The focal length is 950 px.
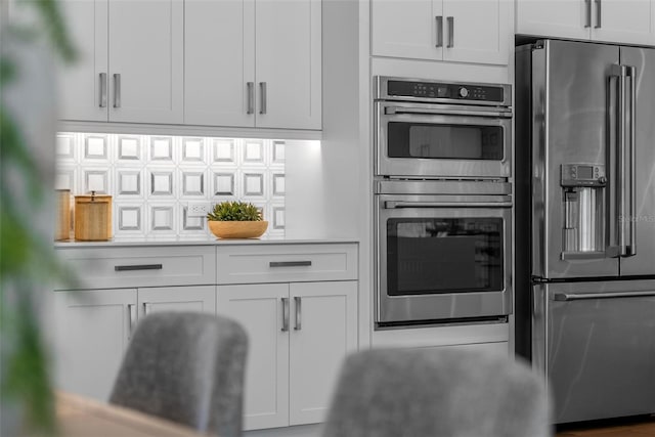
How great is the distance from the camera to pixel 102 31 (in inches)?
151

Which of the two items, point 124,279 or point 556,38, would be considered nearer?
point 124,279

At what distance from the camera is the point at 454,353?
116 centimetres

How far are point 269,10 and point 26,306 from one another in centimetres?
382

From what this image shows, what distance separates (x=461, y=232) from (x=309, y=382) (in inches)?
35.6

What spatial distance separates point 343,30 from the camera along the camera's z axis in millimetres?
4023

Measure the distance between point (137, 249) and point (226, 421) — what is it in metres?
2.18

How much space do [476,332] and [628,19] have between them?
165cm

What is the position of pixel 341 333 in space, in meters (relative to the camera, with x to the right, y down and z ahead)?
(0.06, 0.47, 3.88)

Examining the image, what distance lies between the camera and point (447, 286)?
158 inches

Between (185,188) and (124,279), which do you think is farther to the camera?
(185,188)

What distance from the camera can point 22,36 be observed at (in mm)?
445

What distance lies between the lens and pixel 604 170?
13.7 ft

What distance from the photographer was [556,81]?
13.5 feet

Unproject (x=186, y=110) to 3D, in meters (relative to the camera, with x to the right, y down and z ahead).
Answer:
(-0.59, -0.46, 3.98)

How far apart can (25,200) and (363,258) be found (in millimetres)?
3462

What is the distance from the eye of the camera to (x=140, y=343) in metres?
1.72

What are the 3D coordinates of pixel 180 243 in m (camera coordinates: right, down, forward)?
(-0.56, 0.09, 3.60)

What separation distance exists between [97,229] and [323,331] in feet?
3.34

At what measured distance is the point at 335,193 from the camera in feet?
13.4
